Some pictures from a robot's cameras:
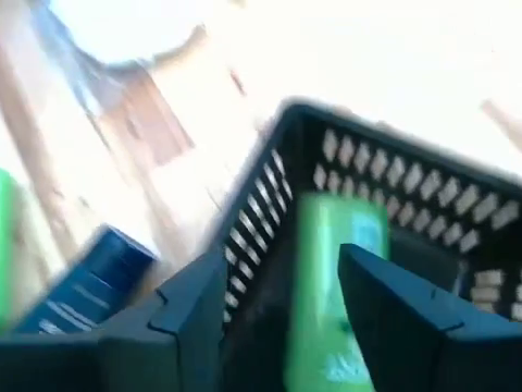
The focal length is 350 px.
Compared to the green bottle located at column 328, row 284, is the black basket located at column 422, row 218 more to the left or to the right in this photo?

Right

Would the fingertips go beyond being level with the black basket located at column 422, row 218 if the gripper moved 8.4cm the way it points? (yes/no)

Yes

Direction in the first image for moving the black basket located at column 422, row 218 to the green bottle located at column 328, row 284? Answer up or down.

Down

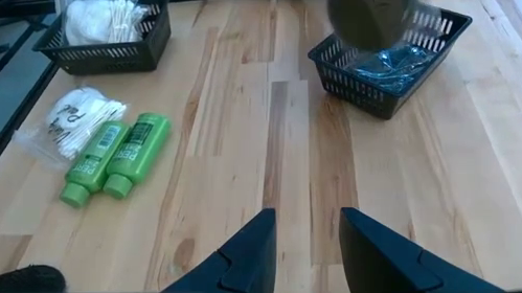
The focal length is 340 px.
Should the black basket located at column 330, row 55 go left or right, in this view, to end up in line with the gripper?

Left

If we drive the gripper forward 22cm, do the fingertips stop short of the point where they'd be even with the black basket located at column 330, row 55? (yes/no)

Yes

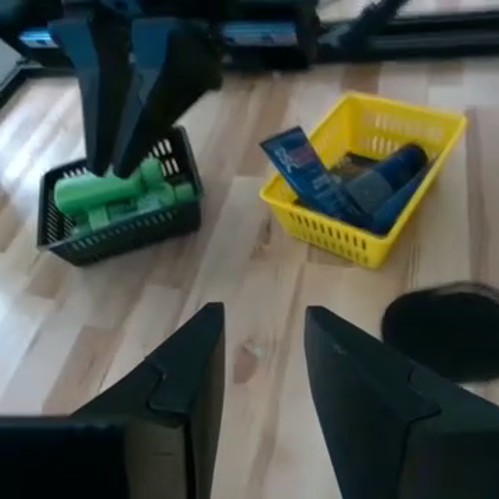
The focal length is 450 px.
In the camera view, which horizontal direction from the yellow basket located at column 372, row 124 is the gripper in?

Left

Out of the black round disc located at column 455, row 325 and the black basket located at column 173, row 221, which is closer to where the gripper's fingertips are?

The black round disc

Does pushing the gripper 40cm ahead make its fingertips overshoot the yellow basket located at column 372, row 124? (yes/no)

Yes

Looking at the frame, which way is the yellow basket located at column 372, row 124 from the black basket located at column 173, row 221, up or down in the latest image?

Up

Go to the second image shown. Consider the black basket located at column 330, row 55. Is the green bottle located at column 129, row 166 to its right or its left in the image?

Left

